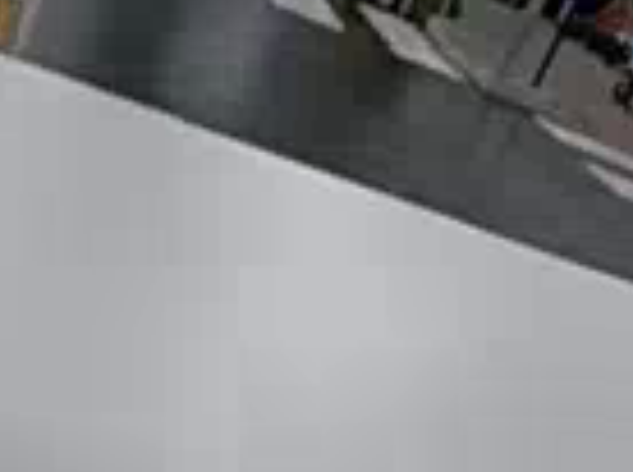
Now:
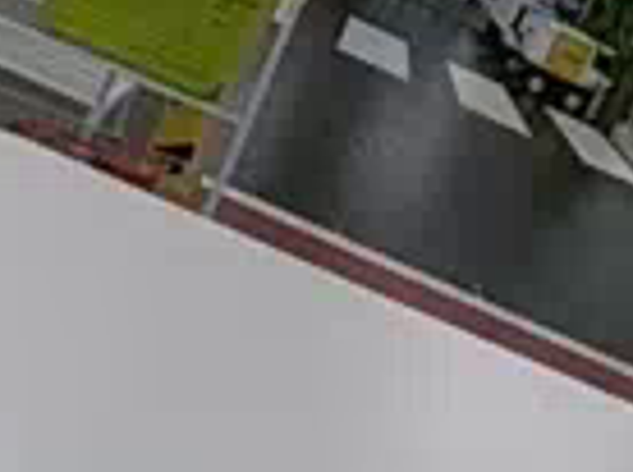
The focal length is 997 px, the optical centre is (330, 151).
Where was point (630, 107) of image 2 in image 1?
[441, 2]
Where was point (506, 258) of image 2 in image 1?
[325, 148]
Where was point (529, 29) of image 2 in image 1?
out of view
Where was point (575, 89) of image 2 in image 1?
out of view
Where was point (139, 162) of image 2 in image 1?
out of view
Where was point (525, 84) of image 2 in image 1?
out of view
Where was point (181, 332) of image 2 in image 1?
out of view
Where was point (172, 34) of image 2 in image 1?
out of view
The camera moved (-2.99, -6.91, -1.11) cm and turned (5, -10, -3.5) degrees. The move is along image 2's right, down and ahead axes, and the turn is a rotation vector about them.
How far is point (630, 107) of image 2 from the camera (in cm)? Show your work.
Same point in image 1: (441, 2)
Lens distortion: small
With the camera's turn undone = (441, 2) rotated by (-5, 10, 3.5) degrees = (627, 99)
Shift in y = 99 - 107 = -8 px, too small to triangulate
Depth by eye ≈ 674.5 cm
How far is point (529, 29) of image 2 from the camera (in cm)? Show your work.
Same point in image 1: out of view, so can't triangulate
Depth by eye ≈ 679.6 cm
